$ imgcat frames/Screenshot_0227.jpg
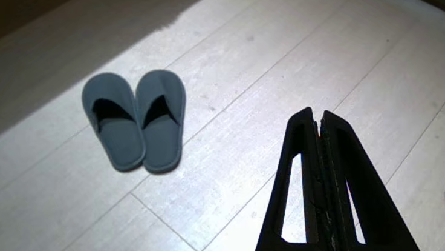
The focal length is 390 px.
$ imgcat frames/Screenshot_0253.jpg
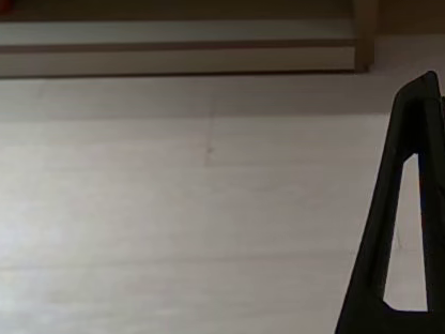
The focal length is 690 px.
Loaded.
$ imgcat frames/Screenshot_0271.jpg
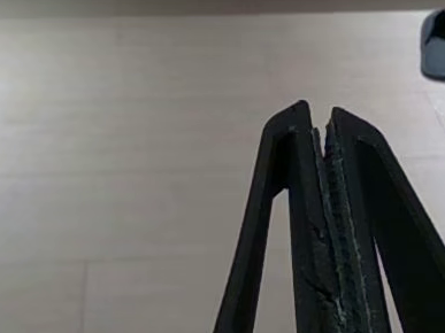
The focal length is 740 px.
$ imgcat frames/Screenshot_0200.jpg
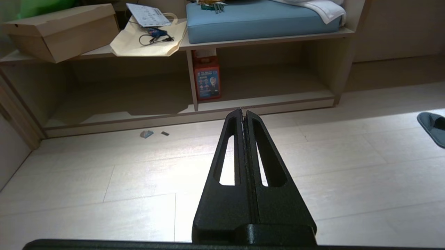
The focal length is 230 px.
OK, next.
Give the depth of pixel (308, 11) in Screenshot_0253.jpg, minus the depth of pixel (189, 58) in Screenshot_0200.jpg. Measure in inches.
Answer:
11.8 in
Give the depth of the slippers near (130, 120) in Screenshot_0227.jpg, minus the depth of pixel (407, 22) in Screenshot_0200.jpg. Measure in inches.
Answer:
-26.8 in
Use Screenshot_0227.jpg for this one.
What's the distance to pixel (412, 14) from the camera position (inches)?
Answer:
About 41.9 in
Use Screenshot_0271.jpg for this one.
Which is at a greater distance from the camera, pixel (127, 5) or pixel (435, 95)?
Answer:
Pixel (127, 5)
